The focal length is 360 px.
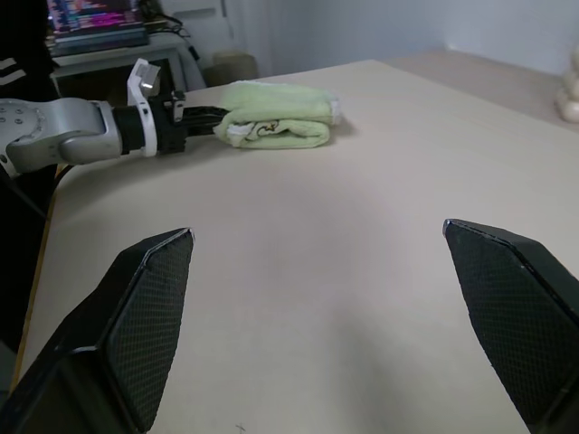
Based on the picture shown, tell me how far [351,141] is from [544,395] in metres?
0.39

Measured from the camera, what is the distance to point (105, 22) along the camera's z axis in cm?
121.6

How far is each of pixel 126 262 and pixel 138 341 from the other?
0.02m

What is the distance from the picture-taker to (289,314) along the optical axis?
23.3 centimetres

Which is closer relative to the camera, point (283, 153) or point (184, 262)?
point (184, 262)

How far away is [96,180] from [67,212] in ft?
0.20

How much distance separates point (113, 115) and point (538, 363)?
0.41 meters

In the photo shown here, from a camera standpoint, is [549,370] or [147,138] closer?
[549,370]

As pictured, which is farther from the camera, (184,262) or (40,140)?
(40,140)

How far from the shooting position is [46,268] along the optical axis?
0.966 ft

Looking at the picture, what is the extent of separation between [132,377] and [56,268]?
28.2 cm

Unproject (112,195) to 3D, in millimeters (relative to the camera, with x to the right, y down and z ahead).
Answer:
(-183, -22, 375)

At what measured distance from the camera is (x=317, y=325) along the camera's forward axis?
0.732 feet

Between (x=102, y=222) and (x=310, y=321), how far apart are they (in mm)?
227

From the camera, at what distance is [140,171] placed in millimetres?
412

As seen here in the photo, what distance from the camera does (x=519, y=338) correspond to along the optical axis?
0.07 m

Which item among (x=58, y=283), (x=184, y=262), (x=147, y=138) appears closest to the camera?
(x=184, y=262)

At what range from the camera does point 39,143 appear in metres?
0.33

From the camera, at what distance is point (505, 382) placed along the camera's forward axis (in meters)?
0.07

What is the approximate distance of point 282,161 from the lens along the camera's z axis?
405mm

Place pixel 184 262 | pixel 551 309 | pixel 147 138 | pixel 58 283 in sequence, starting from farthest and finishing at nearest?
pixel 147 138 > pixel 58 283 > pixel 184 262 > pixel 551 309

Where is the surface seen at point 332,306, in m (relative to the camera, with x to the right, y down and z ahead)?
(0.030, 0.058, 0.233)

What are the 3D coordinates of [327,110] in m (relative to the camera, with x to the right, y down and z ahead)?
(0.049, -0.127, 0.428)
